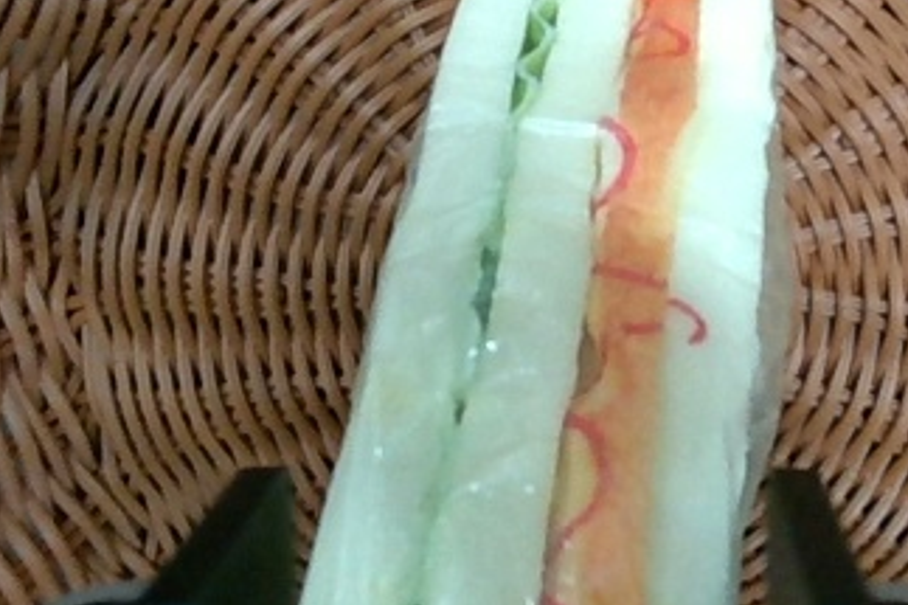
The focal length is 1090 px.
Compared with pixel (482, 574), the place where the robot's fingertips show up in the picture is higher.
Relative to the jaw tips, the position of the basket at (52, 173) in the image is higher.
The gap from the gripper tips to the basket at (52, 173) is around 5.0 inches.
